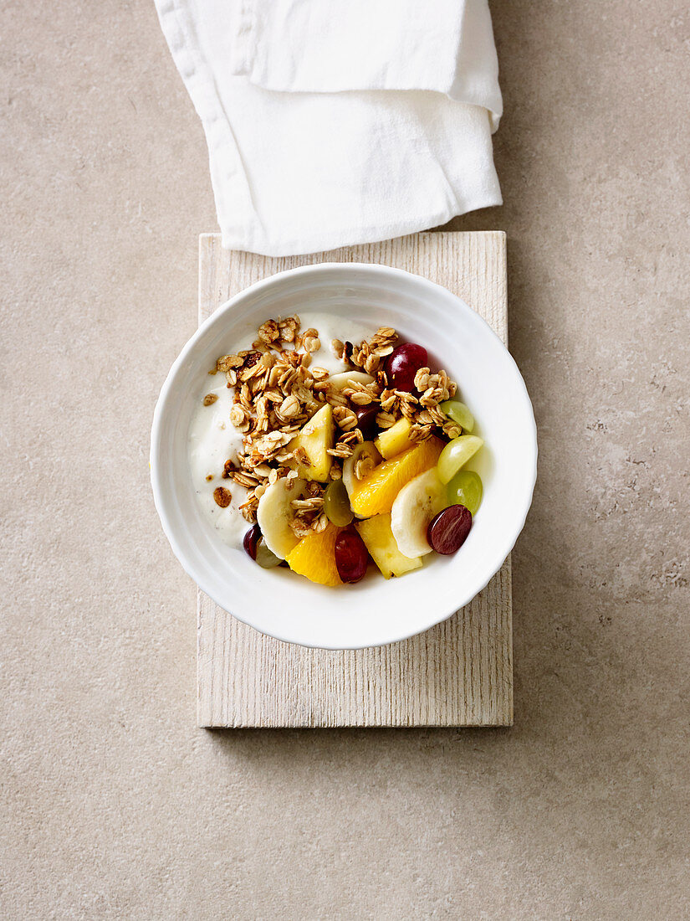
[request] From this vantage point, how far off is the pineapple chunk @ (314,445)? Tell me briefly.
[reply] That's 45.3 centimetres.
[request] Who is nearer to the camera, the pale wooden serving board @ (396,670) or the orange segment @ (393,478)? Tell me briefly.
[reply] Pretty sure it's the orange segment.
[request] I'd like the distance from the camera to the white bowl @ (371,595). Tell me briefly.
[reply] Approximately 46.6 centimetres.
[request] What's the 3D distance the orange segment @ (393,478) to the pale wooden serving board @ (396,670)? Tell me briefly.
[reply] Best guess: 12.6 centimetres.
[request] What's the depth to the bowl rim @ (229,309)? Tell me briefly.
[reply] Around 45.3 centimetres.
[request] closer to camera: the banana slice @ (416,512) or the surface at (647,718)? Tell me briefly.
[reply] The banana slice @ (416,512) is in front.
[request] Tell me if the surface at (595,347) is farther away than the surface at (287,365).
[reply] Yes.
